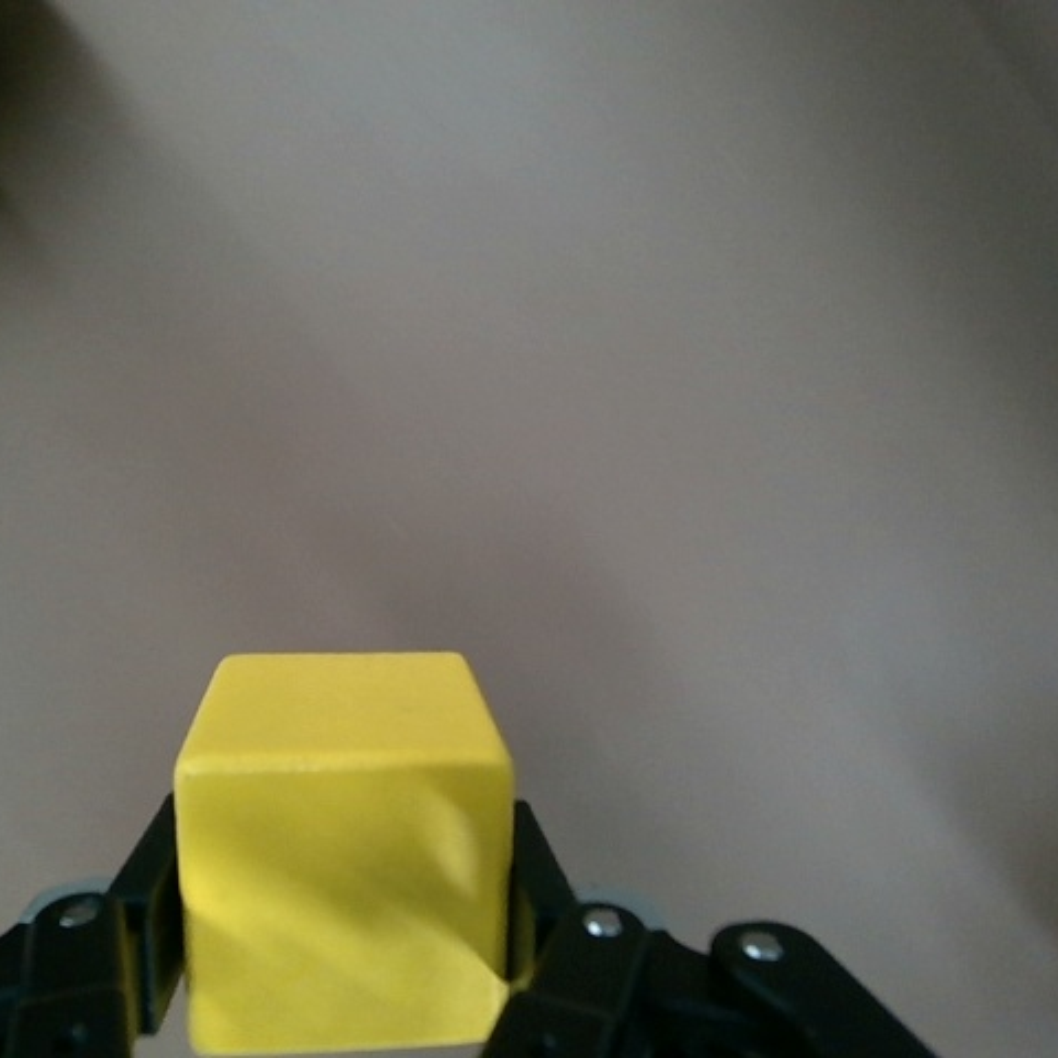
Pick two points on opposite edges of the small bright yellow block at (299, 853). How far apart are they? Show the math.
Actual size ≈ 4.9 cm
Endpoints: (180, 855), (510, 851)
Size in pixels = √((510 - 180)² + (855 - 851)²) = 330 px
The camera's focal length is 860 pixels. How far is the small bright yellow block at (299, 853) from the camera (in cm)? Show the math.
Distance from the camera = focal length × actual size / size in pixels = 860 × 4.9 / 330 = 12.8 cm
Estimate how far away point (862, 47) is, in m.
0.40
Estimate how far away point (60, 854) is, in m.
0.55
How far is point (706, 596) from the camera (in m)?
0.47
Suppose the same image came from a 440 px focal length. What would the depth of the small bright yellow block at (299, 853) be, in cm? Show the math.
Distance from the camera = focal length × actual size / size in pixels = 440 × 4.9 / 330 = 6.5 cm
